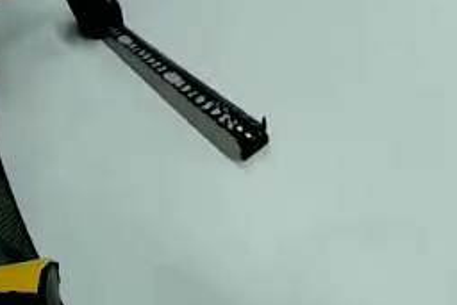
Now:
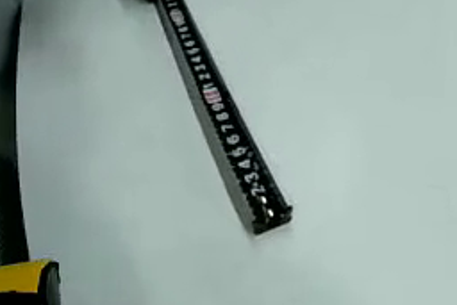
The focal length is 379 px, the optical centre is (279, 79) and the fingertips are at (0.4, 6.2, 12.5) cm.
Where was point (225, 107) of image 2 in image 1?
[187, 82]
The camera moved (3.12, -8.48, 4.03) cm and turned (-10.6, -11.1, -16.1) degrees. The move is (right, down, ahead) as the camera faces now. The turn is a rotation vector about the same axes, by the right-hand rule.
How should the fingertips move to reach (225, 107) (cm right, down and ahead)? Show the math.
Same point in image 1: (187, 82)
Lens distortion: small
Without the rotation = (187, 82) rotated by (10.6, 11.1, 16.1) degrees = (273, -3)
Disparity in y = -3 - 107 = -110 px
Pixels from centre = -3 - 79 = -82 px
Depth = (focal length × move down - pixels from centre × move ahead) / disparity = (379 × (-8.48) - (-82) × 4.03) / (-110) = (-3213.92 - (-330.46)) / (-110) = -2883.46 / (-110) = 26.2 cm
Right of the camera = (x - centre x) × depth / focal length = (225 - 279) × 26.2 / 379 = -3.7 cm
Down from the camera = (y - centre y) × depth / focal length = (107 - 79) × 26.2 / 379 = 1.9 cm
From the fingertips = (right, down, depth) - fingertips = (-3.7, 1.9, 26.2) - (0.4, 6.2, 12.5) = (-4.1, -4.3, 13.7) cm
Between the fingers? no
